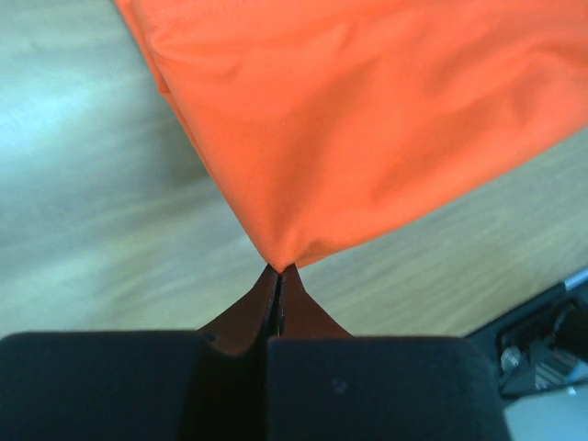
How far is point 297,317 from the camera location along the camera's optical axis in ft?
0.29

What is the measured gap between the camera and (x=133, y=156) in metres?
0.21

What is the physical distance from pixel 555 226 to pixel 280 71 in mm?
340

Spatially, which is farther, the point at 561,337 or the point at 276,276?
the point at 561,337

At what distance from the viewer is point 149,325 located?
24.2 cm

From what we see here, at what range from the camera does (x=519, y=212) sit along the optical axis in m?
0.35

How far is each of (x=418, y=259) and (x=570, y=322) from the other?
220 mm

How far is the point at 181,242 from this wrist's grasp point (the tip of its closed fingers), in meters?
0.11

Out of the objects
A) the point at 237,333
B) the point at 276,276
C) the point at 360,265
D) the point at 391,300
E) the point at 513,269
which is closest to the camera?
the point at 237,333

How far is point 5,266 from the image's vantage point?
0.20m

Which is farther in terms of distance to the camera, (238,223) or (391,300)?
(391,300)

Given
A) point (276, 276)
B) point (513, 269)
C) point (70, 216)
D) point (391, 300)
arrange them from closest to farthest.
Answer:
point (276, 276)
point (70, 216)
point (391, 300)
point (513, 269)

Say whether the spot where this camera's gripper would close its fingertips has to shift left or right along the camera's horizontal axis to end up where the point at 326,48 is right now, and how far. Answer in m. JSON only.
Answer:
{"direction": "right", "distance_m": 0.025}

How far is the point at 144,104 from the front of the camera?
209 mm

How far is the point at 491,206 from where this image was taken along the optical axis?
33.4 centimetres

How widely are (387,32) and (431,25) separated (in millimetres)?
34

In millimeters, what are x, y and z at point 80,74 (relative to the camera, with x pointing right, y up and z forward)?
(-118, 82, 194)

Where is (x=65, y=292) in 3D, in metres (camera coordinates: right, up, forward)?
(-0.142, -0.042, 0.218)

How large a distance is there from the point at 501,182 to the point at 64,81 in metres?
0.35

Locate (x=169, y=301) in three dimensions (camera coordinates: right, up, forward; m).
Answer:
(-0.086, -0.052, 0.243)

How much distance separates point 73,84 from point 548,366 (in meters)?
0.53

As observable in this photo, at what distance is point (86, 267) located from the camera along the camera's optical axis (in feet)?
0.72

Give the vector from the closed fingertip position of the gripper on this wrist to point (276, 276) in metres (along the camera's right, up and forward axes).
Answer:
(-0.001, 0.001, -0.023)

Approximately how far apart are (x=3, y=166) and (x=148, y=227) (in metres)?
0.08

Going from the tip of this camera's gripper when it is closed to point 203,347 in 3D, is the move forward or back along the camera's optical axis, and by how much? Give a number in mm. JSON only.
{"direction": "back", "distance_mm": 110}

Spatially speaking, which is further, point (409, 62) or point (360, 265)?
point (360, 265)

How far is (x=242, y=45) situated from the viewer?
20.5 centimetres
